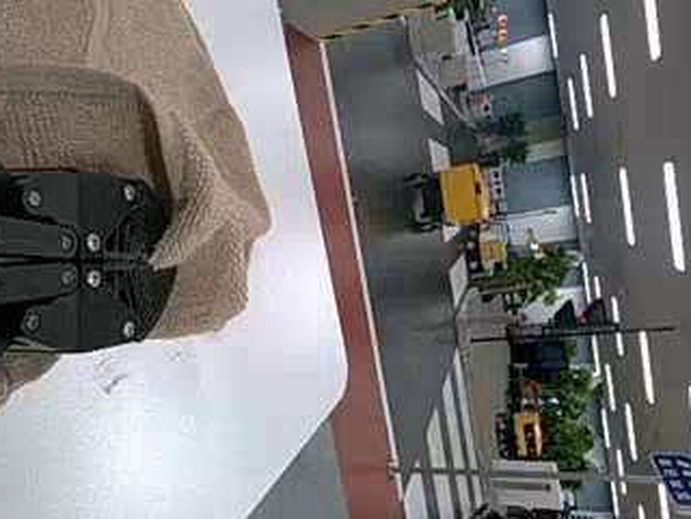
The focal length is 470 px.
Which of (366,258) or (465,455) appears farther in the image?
(465,455)

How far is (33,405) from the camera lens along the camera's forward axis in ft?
0.699

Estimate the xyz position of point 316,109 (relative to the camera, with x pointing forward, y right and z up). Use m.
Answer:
(2.807, -0.178, 0.902)

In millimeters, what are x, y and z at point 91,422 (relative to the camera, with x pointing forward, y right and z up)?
(239, -132, -85)

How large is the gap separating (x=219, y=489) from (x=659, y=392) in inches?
345.64

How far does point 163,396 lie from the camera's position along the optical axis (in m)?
0.285

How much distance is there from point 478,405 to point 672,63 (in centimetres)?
503.7

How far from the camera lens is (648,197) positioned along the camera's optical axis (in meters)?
6.531

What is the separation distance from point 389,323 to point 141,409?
3.425 meters

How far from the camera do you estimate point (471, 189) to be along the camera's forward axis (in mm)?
4576

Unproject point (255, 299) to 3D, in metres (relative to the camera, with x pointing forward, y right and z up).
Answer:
(0.393, -0.076, -0.034)

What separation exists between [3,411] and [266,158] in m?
0.301

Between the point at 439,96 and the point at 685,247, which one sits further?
the point at 439,96

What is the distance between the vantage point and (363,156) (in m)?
3.637

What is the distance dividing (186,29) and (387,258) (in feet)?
11.683

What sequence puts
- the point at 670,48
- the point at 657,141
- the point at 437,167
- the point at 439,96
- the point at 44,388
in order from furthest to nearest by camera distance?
the point at 439,96
the point at 437,167
the point at 657,141
the point at 670,48
the point at 44,388

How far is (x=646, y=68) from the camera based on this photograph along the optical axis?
229.94 inches

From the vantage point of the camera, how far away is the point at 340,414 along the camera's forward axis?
254.9 centimetres

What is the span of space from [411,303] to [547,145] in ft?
35.031

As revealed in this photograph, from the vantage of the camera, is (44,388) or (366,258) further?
(366,258)

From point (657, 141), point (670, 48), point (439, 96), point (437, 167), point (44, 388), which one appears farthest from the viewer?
point (439, 96)

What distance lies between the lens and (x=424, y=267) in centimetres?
516.6

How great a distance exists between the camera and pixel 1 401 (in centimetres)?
19.5
